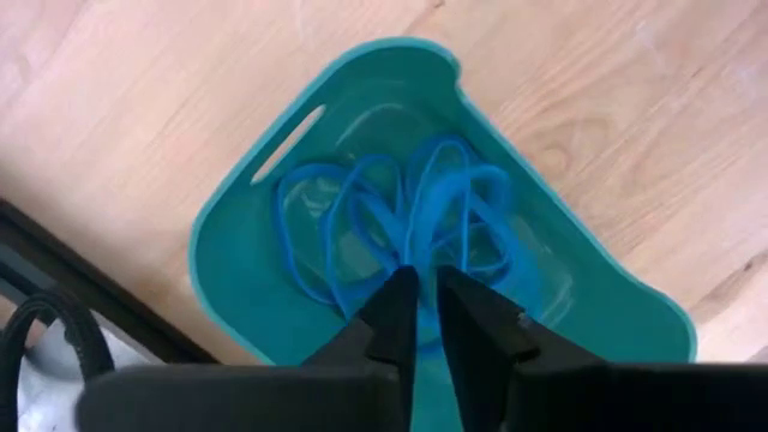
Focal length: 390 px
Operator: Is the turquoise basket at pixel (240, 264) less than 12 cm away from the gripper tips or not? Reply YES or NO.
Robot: YES.
